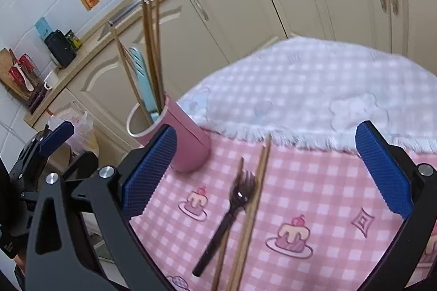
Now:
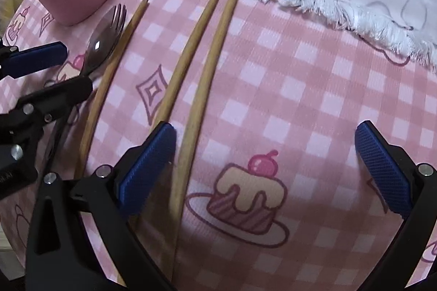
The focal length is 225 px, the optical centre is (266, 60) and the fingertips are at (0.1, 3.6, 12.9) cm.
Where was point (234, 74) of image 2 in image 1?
[281, 186]
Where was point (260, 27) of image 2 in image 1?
[290, 161]
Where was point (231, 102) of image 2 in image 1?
[281, 198]
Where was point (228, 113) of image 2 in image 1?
[280, 203]
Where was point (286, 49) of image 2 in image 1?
[303, 169]
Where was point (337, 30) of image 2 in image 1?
[329, 151]
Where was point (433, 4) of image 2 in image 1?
[397, 103]
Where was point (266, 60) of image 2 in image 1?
[294, 176]
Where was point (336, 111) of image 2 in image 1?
[330, 192]
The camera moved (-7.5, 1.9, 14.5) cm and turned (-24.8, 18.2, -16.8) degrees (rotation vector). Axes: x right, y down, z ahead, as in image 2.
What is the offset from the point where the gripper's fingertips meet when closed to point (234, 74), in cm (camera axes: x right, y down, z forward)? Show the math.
In image 1: (281, 186)
Lens distortion: significant, but it mostly cancels in the depth
With the camera's turn undone = (281, 186) rotated by (24.8, -18.2, 16.8) degrees = (190, 70)
Shift in x = 190 - 234 = -44 px
Pixels from centre = 190 - 266 = -76 px
Depth = (focal length * move right - pixels from centre * move ahead) / shift = (225 * (-7.5) - (-76) * 14.5) / (-44) = (-1687.5 - (-1102)) / (-44) = -585.5 / (-44) = 13.3 cm
Right of the camera = (x - centre x) * depth / focal length = (234 - 266) * 13.3 / 225 = -1.9 cm
Down from the camera = (y - centre y) * depth / focal length = (74 - 60) * 13.3 / 225 = 0.8 cm
From the fingertips = (right, down, depth) - fingertips = (-1.9, 0.8, 13.3) - (0.1, 3.6, 12.9) = (-2.0, -2.8, 0.4) cm
Would closing now pinch that exact spot? no
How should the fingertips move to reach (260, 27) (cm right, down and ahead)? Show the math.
In image 1: (290, 161)
Lens distortion: small
With the camera's turn undone = (290, 161) rotated by (24.8, -18.2, 16.8) degrees = (204, 52)
Shift in x = 204 - 260 = -56 px
Pixels from centre = 204 - 266 = -62 px
Depth = (focal length * move right - pixels from centre * move ahead) / shift = (225 * (-7.5) - (-62) * 14.5) / (-56) = (-1687.5 - (-899)) / (-56) = -788.5 / (-56) = 14.1 cm
Right of the camera = (x - centre x) * depth / focal length = (260 - 266) * 14.1 / 225 = -0.4 cm
Down from the camera = (y - centre y) * depth / focal length = (27 - 60) * 14.1 / 225 = -2.1 cm
From the fingertips = (right, down, depth) - fingertips = (-0.4, -2.1, 14.1) - (0.1, 3.6, 12.9) = (-0.5, -5.7, 1.2) cm
Would closing now pinch that exact spot? no
